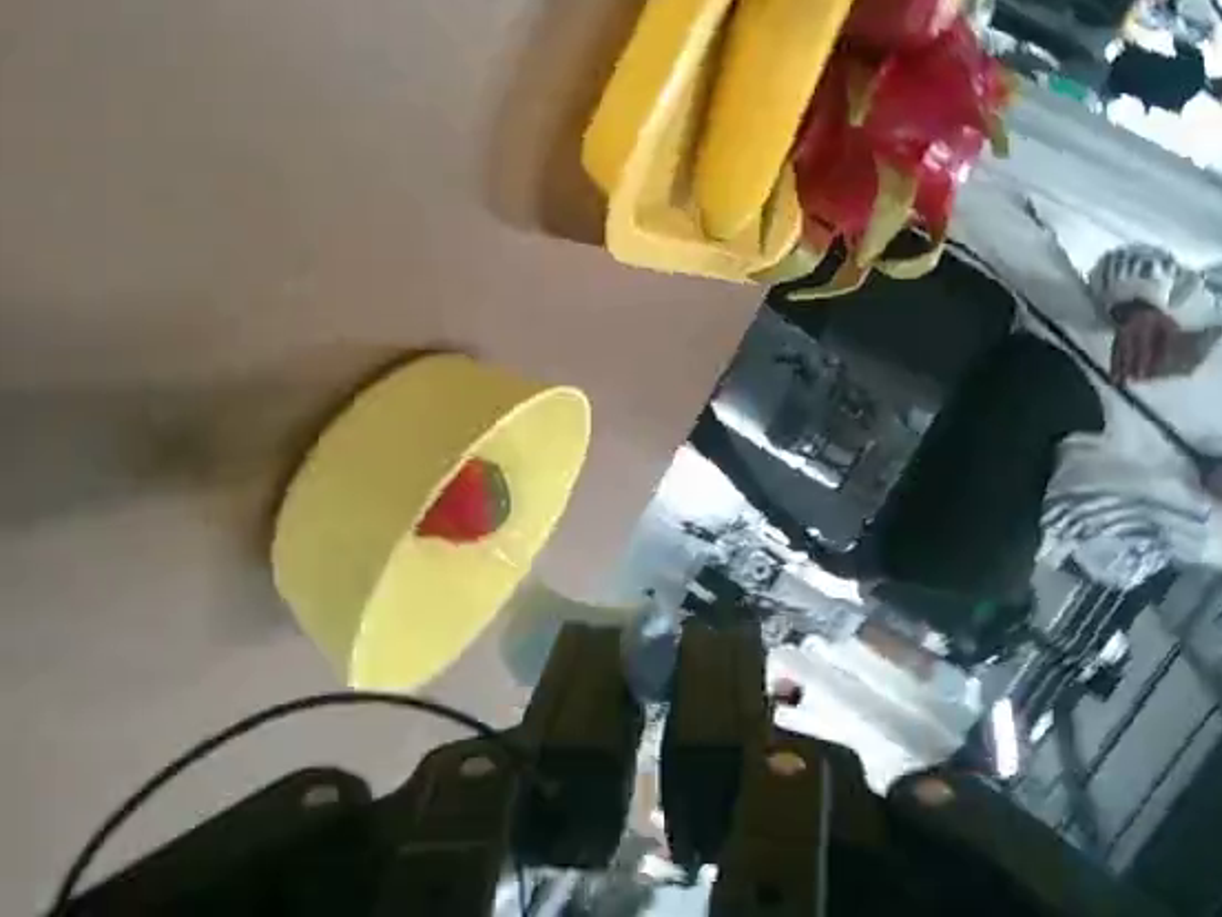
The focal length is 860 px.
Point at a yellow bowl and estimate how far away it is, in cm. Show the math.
Position in the image: (439, 408)
Opposite edges: (323, 649), (514, 374)
Apparent size = √((514 − 323)² + (649 − 374)²) = 335 px
True size ≈ 9.6 cm
Depth = focal length × true size / apparent size = 860 × 9.6 / 335 = 24.6 cm
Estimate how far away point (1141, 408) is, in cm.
113.2
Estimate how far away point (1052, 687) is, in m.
6.430
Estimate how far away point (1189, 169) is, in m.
5.802
